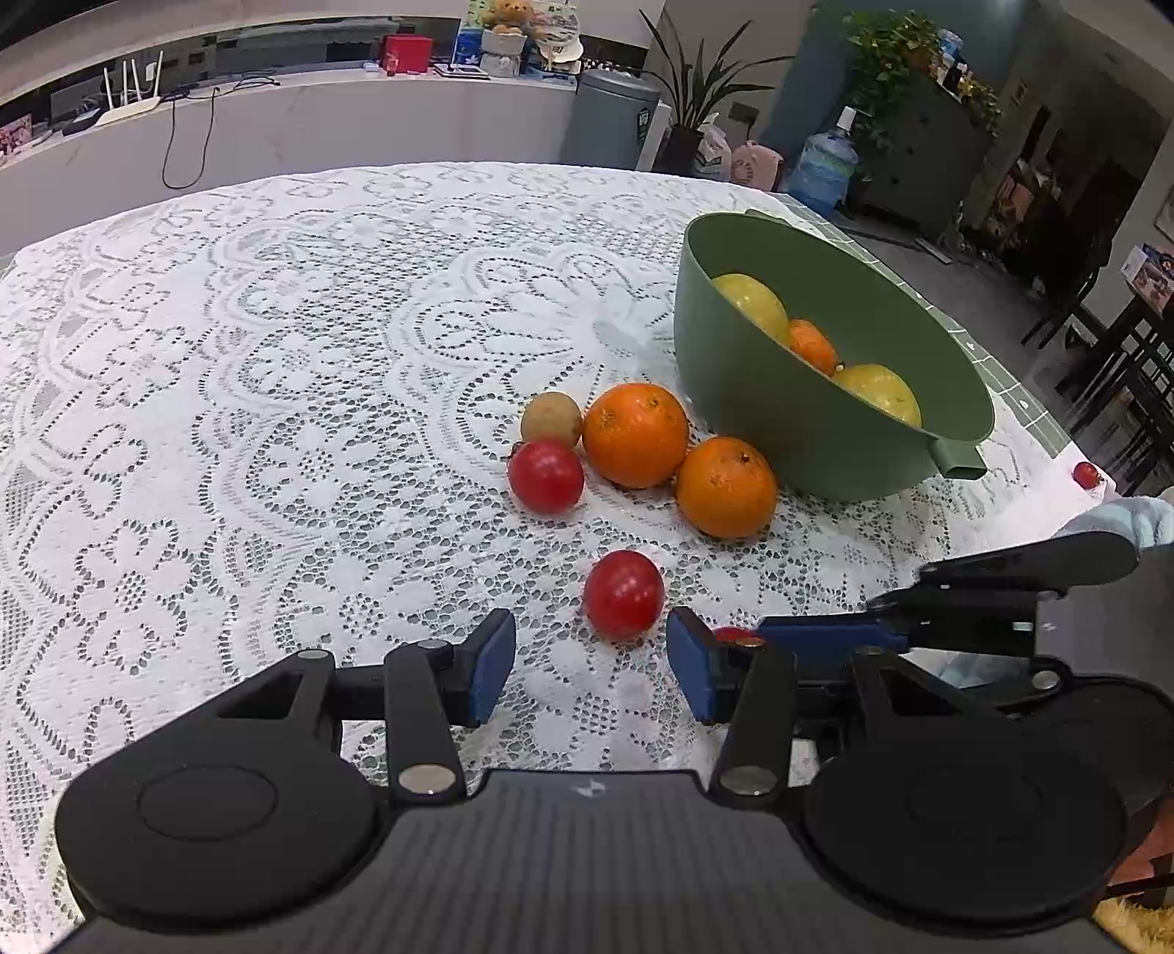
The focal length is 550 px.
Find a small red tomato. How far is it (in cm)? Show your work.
Pixel: (625, 588)
Edge pixels: (590, 621), (657, 569)
Apparent size = √((657 − 590)² + (621 − 569)²) = 85 px
Actual size ≈ 2.9 cm
Depth = focal length × actual size / apparent size = 550 × 2.9 / 85 = 18.8 cm
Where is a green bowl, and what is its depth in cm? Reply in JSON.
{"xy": [825, 442], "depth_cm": 21.5}
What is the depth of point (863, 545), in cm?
25.4
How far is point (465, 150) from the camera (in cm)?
142.7
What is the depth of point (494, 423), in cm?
24.7
